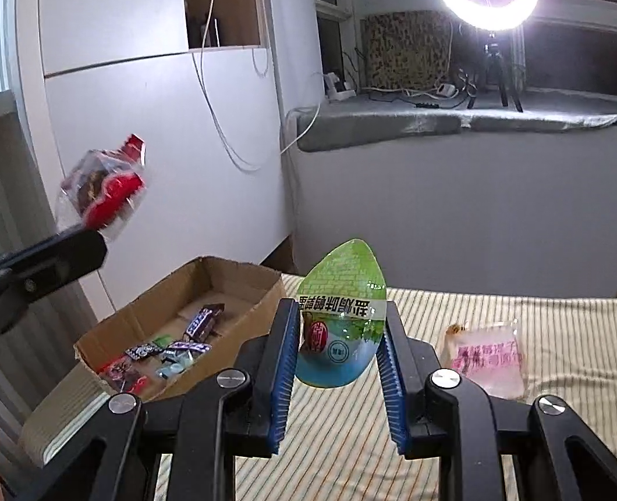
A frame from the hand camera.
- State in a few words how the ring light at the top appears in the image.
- Very bright and overexposed
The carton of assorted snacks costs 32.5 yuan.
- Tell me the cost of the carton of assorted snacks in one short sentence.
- The carton of assorted snacks costs 32.5 yuan.
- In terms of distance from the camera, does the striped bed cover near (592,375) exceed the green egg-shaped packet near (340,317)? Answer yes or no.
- Yes.
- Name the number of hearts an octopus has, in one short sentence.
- An octopus has three hearts.
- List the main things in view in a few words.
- Gripper, snack packets, cardboard box, ring light, cabinet
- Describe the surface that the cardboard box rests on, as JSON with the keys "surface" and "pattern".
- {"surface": "fabric cover", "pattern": "striped"}
